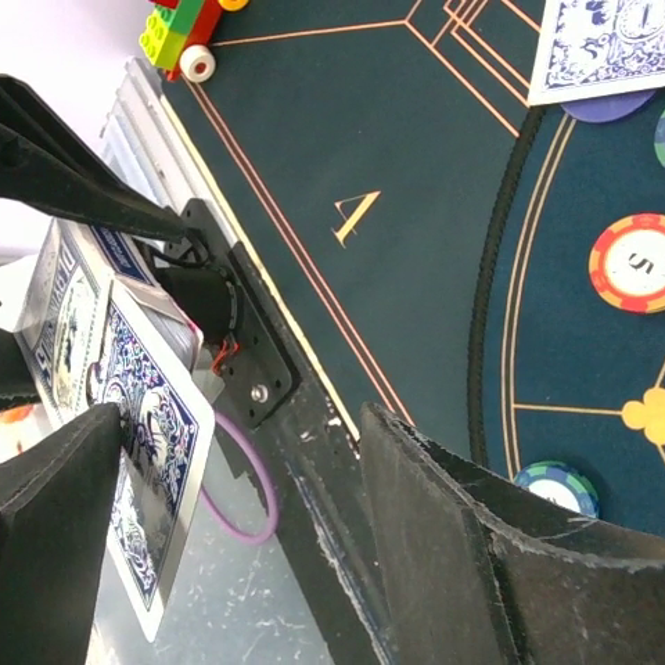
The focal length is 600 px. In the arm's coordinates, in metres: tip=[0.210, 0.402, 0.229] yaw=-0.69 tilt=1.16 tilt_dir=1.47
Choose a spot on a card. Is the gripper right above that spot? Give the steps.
Card: at (619, 47)
Going straight down, the gripper lands at: (237, 447)
Error right in the image ≈ 0.023 m
Error up in the image ≈ 0.158 m
Image right, in the arm's axes = (cos(yaw), sin(yaw)) = (cos(-0.69), sin(-0.69)) = (0.771, -0.637)
Image up, in the arm's axes = (-sin(yaw), cos(yaw)) = (0.637, 0.771)
Move = error right × image right + error up × image up = 0.023 × (0.771, -0.637) + 0.158 × (0.637, 0.771) = (0.118, 0.107) m
Goal = tip + move = (0.210, 0.402) + (0.118, 0.107) = (0.328, 0.509) m
Length of the move = √(0.118² + 0.107²) = 0.159 m
Lined up (within 0.02 m)? 0.159 ≥ 0.02, so no
